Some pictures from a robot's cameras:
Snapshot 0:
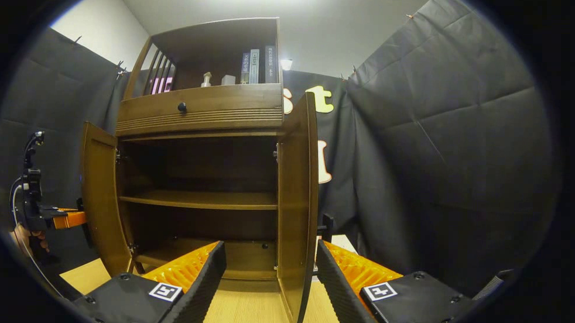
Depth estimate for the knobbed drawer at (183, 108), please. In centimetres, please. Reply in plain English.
Its depth is about 43.5 cm.

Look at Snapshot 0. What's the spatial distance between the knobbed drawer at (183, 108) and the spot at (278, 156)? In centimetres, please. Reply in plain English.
My estimate is 30.4 cm.

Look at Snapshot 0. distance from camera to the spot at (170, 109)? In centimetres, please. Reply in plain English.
Around 44.2 cm.

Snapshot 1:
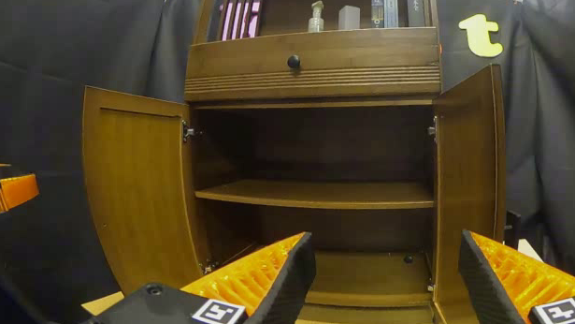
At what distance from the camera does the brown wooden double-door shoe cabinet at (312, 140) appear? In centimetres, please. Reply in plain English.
It's 89.6 cm away.

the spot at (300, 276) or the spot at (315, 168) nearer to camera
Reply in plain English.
I'd say the spot at (300, 276).

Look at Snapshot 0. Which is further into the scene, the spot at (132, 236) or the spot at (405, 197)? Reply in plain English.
The spot at (405, 197) sits farther back.

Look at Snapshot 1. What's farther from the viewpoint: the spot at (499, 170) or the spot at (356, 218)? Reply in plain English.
It would be the spot at (356, 218).

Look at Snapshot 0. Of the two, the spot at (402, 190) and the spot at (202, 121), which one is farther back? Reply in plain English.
The spot at (402, 190) is more distant.

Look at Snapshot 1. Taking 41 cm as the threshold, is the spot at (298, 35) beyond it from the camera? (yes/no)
yes

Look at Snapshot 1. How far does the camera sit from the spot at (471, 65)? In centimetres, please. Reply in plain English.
Roughly 107.7 cm from the viewpoint.

